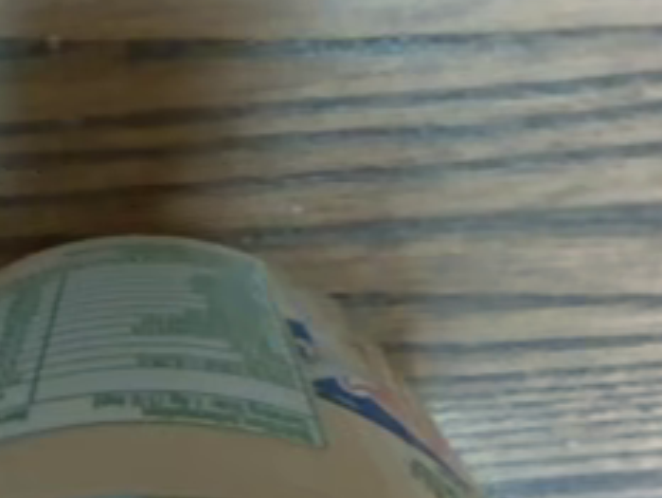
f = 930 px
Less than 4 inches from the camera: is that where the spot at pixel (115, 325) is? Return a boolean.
true
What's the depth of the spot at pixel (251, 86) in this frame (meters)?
0.103 meters
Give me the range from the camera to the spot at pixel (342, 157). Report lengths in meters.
0.107 meters
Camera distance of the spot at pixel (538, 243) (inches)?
4.5 inches
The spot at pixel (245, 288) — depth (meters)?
0.096 meters
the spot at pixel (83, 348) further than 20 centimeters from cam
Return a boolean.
false
